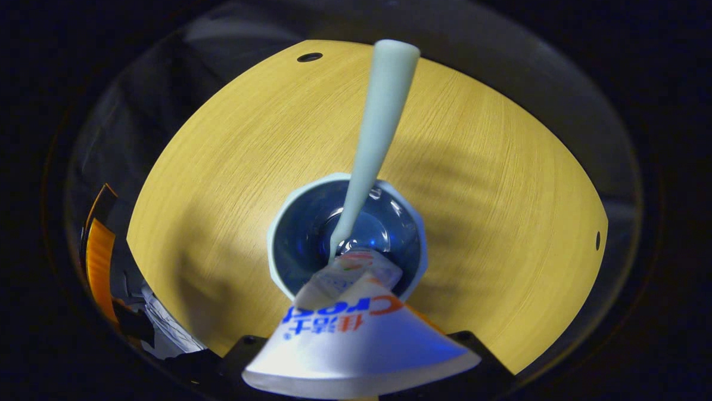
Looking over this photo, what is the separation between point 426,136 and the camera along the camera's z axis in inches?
9.56

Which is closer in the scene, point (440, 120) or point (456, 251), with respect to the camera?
point (456, 251)

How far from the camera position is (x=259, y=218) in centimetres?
21.5

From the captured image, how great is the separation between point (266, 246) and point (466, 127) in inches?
13.65

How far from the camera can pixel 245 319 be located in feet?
0.58

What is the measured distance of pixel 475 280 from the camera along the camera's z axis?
0.19m

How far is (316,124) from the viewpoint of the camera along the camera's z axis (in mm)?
251

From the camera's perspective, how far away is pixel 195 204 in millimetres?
222

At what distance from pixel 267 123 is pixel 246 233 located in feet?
0.62

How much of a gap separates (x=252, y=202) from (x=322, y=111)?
0.592 feet

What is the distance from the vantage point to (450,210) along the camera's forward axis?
0.21 m

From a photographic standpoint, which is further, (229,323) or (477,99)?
(477,99)

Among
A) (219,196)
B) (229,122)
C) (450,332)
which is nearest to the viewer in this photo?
(450,332)

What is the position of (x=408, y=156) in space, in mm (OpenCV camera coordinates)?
(67, -64, 234)

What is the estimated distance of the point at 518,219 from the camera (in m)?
0.20

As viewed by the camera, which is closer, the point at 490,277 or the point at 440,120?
the point at 490,277

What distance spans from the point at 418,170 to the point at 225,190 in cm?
26.4

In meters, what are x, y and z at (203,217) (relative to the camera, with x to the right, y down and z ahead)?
(-0.227, 0.025, 0.216)

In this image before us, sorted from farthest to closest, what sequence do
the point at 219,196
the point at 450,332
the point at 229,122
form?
the point at 229,122, the point at 219,196, the point at 450,332

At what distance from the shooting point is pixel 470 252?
19.7cm

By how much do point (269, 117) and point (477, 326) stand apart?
0.47 m

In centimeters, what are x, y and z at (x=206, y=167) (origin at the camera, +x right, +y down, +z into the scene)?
(-24.3, -6.5, 23.8)

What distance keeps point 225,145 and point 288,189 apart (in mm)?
160
